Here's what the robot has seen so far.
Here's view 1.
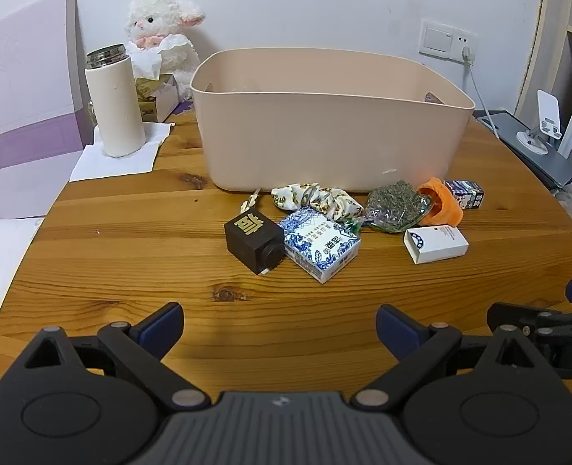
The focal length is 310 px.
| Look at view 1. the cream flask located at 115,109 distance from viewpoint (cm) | 34 |
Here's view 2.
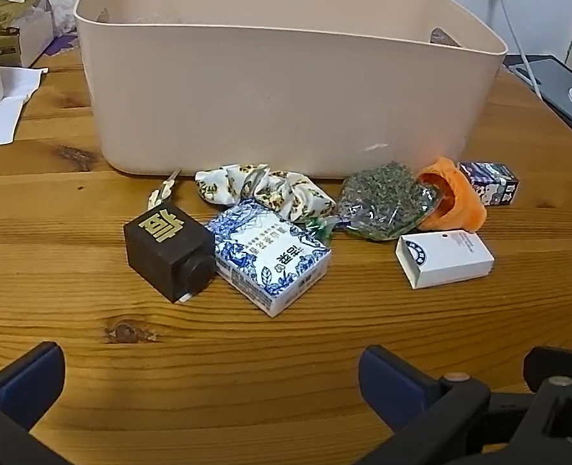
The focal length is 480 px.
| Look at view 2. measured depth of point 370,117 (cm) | 30 |
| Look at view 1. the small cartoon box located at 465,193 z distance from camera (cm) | 31 |
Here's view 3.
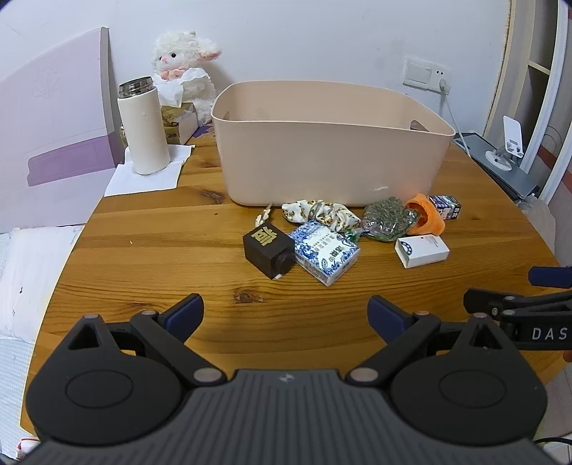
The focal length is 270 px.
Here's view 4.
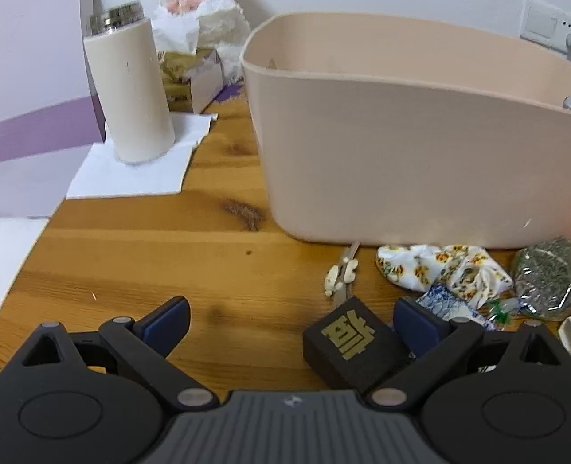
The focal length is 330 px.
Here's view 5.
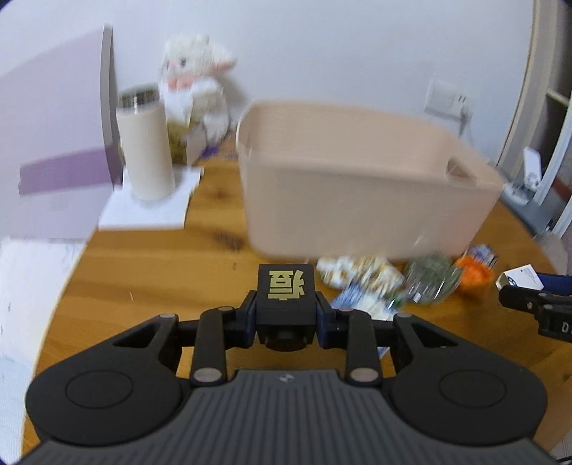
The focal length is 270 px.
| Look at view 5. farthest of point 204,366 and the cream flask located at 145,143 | cream flask located at 145,143 |
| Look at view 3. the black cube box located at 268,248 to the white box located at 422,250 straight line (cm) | 17 |
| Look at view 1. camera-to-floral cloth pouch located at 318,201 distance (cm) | 28 |
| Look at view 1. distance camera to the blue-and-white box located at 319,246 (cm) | 25 |
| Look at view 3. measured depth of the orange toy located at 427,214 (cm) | 27 |
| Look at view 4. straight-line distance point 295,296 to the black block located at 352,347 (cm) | 6 |
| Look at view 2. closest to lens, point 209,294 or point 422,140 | point 209,294 |
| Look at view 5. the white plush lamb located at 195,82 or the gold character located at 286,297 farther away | white plush lamb |
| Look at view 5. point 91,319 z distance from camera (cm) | 20 |
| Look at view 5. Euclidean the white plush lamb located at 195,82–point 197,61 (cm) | 4 |
